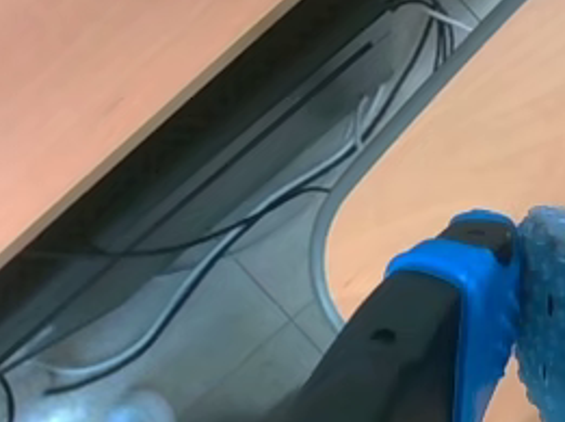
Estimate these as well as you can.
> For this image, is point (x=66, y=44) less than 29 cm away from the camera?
no
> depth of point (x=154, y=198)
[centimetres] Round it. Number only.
59
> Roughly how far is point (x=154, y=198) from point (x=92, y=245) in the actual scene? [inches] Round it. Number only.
2
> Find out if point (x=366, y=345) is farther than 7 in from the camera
no
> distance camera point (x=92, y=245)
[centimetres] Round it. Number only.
60
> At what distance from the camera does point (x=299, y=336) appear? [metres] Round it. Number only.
1.17
